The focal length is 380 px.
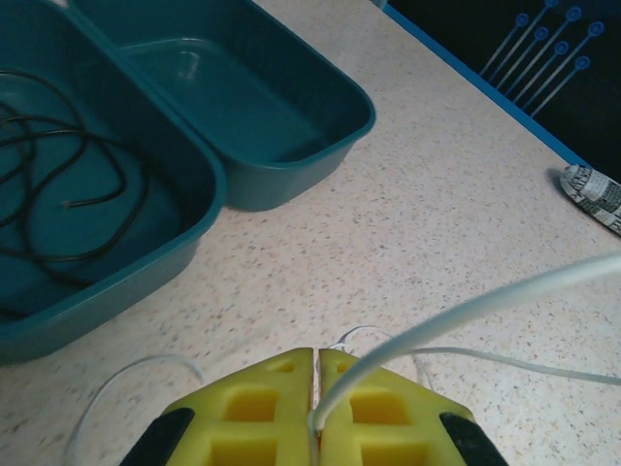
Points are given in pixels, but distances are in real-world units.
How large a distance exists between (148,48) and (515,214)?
1.372 feet

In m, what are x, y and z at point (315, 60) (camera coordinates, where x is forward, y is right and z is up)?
(0.343, 0.005, 0.157)

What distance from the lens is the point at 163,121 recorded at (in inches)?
9.33

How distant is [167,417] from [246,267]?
20.5cm

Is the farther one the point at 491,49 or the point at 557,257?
the point at 491,49

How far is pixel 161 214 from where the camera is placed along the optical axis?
0.261m

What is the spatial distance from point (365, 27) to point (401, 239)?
410 mm

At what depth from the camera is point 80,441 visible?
18.0 centimetres

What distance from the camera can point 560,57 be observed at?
1.809 ft

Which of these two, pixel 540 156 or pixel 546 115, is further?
pixel 546 115

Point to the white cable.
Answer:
(485, 304)

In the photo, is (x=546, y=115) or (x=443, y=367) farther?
(x=546, y=115)

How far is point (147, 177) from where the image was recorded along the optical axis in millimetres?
271

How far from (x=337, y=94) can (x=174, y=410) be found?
0.323 m

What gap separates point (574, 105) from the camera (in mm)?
560

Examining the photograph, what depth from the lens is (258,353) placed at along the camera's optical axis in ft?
0.762

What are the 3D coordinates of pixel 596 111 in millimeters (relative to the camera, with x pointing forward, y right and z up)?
(544, 416, 176)

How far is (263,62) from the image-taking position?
1.242 ft
